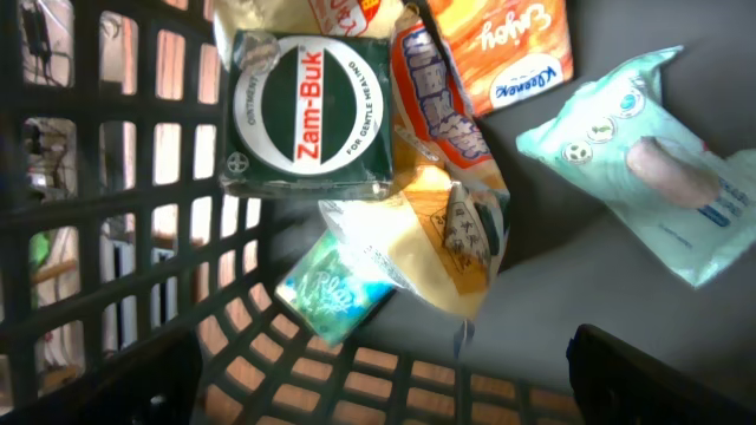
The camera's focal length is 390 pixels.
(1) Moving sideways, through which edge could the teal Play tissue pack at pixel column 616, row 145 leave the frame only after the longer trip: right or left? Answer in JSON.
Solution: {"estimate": "left"}
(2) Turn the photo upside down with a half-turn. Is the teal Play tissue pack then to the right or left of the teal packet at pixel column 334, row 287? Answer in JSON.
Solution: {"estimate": "left"}
